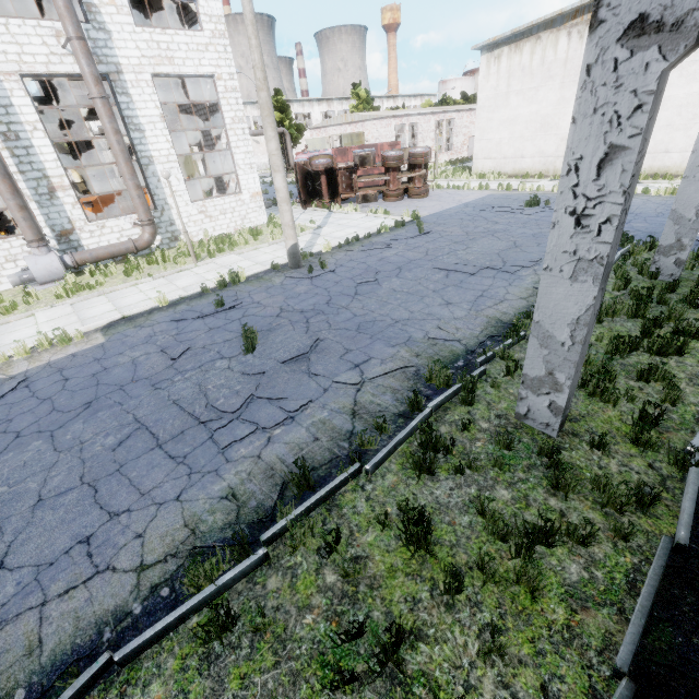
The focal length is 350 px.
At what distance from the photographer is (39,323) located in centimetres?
1052

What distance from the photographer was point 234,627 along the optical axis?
3346mm

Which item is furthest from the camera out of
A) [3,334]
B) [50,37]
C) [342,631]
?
[50,37]

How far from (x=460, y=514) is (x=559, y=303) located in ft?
8.99

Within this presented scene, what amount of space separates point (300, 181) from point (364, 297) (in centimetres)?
1553

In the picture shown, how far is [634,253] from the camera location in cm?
1028

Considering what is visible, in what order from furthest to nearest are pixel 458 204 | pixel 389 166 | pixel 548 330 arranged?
pixel 389 166, pixel 458 204, pixel 548 330

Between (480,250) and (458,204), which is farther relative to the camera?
(458,204)

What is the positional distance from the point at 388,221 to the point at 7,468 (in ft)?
53.9

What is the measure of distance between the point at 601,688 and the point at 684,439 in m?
3.45

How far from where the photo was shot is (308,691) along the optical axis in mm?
2902

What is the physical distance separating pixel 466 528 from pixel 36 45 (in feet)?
65.1

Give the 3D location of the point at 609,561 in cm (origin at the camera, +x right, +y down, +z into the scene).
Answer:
(261, 213, 350)

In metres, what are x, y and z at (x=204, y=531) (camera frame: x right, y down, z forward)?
(-1.72, 2.16, 4.15)

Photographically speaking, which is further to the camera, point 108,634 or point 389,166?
point 389,166

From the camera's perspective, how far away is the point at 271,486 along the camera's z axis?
456 cm

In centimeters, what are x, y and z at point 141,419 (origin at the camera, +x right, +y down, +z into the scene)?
(-366, 124, 615)

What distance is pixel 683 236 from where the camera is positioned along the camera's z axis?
8195 mm

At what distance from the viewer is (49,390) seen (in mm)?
7281

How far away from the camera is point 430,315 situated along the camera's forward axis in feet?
27.7

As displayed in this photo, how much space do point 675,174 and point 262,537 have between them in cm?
2734

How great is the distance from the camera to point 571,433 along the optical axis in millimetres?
4938

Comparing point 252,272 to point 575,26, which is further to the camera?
point 575,26
